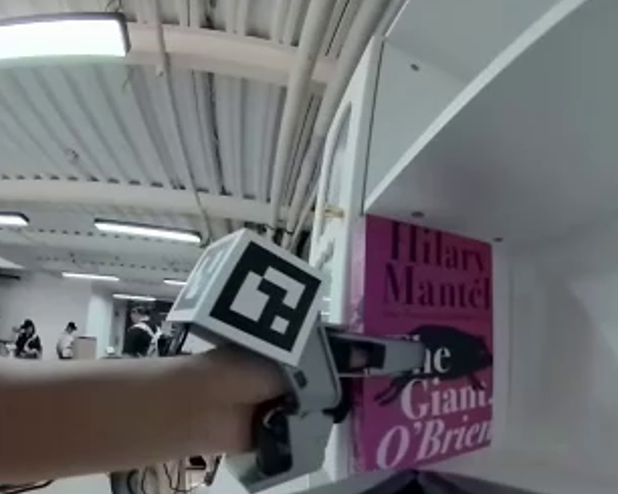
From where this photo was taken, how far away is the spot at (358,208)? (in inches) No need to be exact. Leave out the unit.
15
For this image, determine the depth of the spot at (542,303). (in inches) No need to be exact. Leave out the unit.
12
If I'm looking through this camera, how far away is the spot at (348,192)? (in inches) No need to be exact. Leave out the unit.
15
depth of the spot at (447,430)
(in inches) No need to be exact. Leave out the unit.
10
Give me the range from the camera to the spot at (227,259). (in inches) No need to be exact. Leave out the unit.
7
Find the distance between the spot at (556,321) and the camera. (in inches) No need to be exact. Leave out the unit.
11
